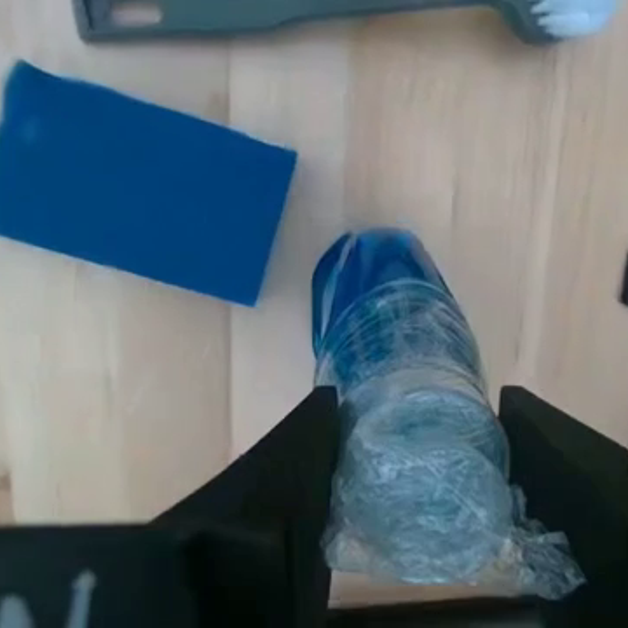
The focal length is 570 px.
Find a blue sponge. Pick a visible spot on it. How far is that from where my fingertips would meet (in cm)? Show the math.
Where the fingertips would meet: pixel (424, 418), depth: about 11.0 cm
Blue sponge: pixel (138, 180), depth: about 21.0 cm
Ahead = object depth - fingertip depth = 21.0 - 11.0 = 10.0 cm
Right of the fingertips: about -9.7 cm
Down from the fingertips: about -7.1 cm
Straight-line distance = sqrt(ahead^2 + right^2 + down^2) = sqrt(10.0^2 + (-9.7)^2 + (-7.1)^2) = 15.6 cm
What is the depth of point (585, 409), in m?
0.28
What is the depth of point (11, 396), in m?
0.23
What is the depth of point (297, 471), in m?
0.07
